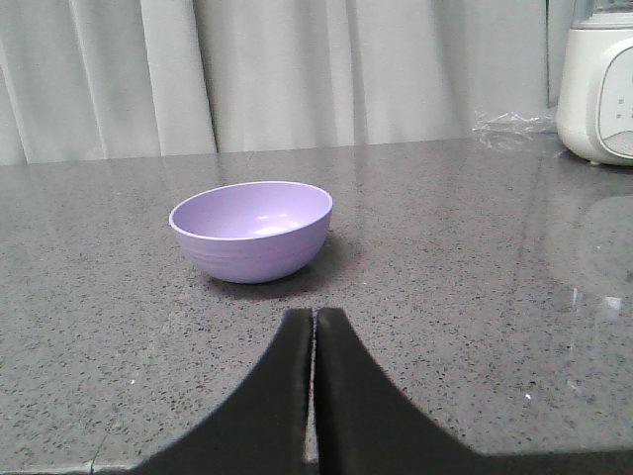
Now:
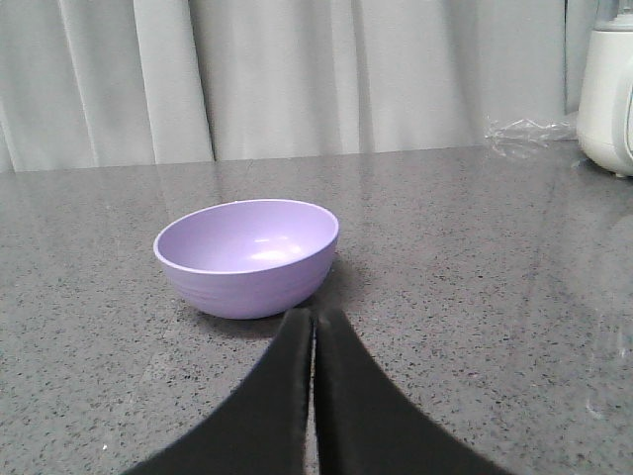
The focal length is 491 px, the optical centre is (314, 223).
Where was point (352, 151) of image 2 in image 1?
[347, 144]
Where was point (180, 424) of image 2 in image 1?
[196, 364]
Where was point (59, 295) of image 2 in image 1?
[82, 267]
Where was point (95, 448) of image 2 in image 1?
[125, 383]
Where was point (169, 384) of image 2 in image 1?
[185, 335]
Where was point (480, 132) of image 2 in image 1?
[468, 125]
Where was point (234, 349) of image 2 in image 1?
[241, 308]
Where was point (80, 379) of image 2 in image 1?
[107, 332]
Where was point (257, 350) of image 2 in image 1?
[261, 309]
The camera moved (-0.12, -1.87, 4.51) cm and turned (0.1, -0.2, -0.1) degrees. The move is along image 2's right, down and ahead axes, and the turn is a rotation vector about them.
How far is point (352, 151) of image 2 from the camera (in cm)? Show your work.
In image 1: (347, 144)
Lens distortion: small
Corrected for the turn = (347, 144) rotated by (-0.1, 0.2, 0.1) degrees = (349, 145)
Disparity in y = 145 - 151 = -6 px, too small to triangulate
Depth by eye ~ 78.3 cm
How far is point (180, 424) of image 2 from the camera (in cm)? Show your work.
In image 1: (196, 364)
Lens distortion: small
Corrected for the turn = (196, 364) rotated by (-0.1, 0.2, 0.1) degrees = (198, 365)
Disparity in y = 365 - 424 = -59 px
Pixels from centre = 365 - 223 = 142 px
Depth = (focal length * move down - pixels from centre * move ahead) / disparity = (491 * (-1.87) - 142 * 4.51) / (-59) = (-918.17 - 640.42) / (-59) = -1558.59 / (-59) = 26.4 cm
